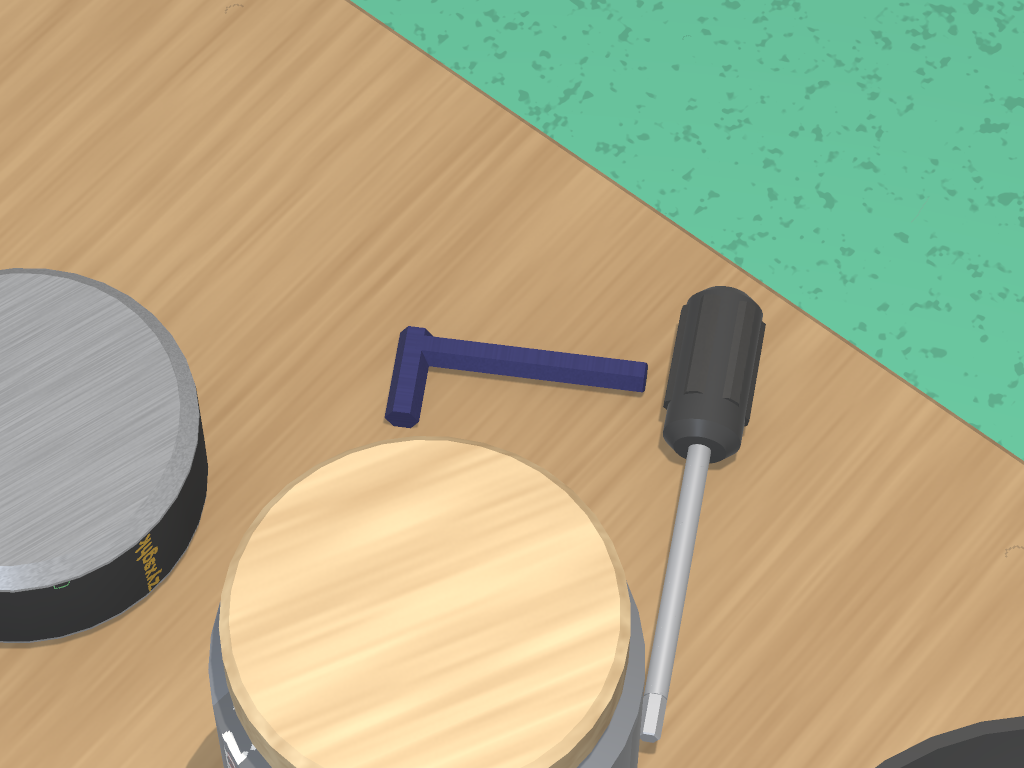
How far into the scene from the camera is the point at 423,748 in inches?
23.93

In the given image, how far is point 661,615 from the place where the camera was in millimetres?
763

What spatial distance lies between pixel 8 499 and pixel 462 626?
0.169 metres

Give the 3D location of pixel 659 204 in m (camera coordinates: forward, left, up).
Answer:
(1.652, -0.073, 0.089)

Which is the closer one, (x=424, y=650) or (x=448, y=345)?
(x=424, y=650)

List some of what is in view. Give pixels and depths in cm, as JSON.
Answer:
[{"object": "hex key", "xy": [497, 362], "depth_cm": 80.3}]

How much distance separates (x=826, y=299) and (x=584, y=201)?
80.2cm

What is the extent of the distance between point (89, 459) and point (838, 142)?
3.148ft

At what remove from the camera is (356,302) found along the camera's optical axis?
0.819m

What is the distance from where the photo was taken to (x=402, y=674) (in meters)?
0.615

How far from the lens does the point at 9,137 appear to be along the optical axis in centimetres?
84.4

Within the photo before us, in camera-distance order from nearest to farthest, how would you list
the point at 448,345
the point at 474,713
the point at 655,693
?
the point at 474,713 → the point at 655,693 → the point at 448,345

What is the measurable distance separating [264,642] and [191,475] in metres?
0.150

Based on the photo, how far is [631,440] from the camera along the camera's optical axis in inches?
31.50

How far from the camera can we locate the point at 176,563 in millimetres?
778

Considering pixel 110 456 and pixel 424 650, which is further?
pixel 110 456

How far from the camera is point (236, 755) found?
24.73 inches

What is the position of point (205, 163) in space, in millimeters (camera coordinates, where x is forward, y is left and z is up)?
(840, 77, 55)
